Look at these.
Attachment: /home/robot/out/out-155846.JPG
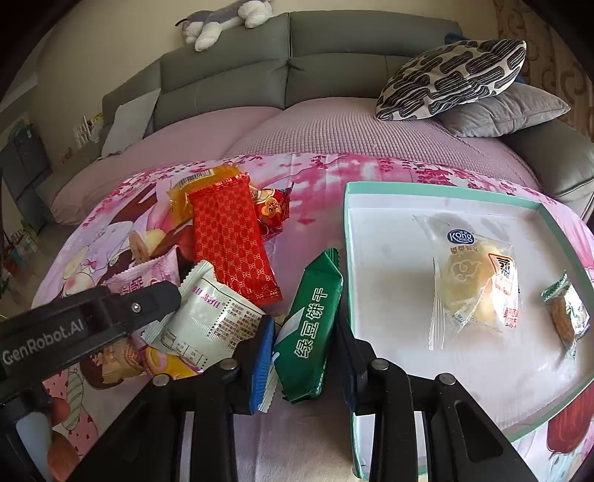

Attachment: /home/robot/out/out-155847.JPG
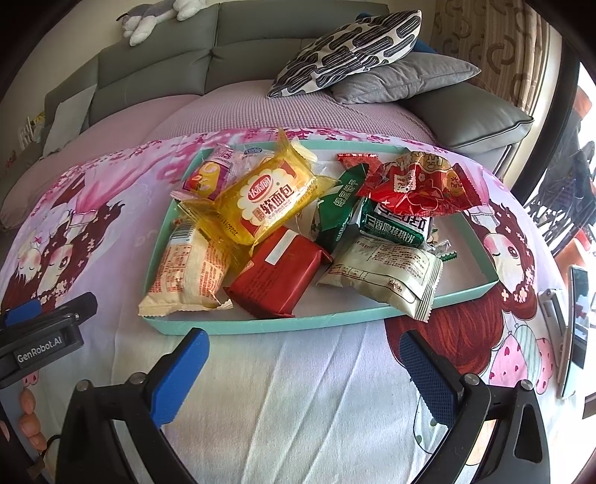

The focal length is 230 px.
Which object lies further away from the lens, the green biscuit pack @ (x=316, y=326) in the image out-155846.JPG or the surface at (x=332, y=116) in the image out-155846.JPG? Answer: The surface at (x=332, y=116) in the image out-155846.JPG, I'd say.
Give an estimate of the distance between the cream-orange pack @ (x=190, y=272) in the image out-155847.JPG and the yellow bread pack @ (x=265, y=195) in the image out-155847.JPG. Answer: About 0.070 metres, straight-line.
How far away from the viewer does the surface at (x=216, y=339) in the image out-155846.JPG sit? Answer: The surface at (x=216, y=339) in the image out-155846.JPG sits about 0.117 metres away.
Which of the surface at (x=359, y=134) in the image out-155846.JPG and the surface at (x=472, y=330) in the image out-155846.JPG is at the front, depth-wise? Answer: The surface at (x=472, y=330) in the image out-155846.JPG sits closer.
